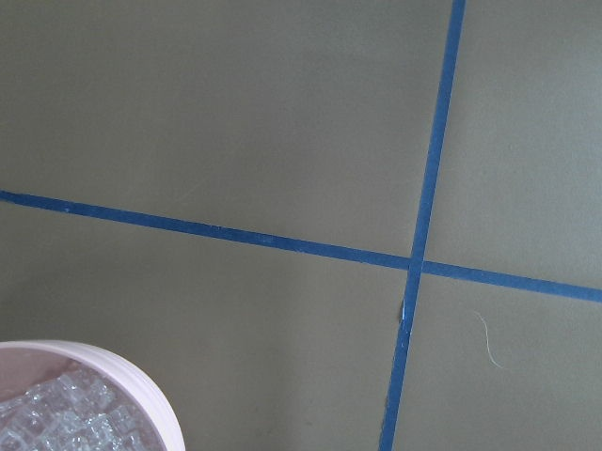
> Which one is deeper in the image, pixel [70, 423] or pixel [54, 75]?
pixel [54, 75]
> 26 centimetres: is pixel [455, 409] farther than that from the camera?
yes
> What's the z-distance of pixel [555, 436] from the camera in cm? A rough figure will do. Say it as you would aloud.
thirty-four centimetres
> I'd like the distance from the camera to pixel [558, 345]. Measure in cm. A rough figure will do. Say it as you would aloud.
thirty-four centimetres
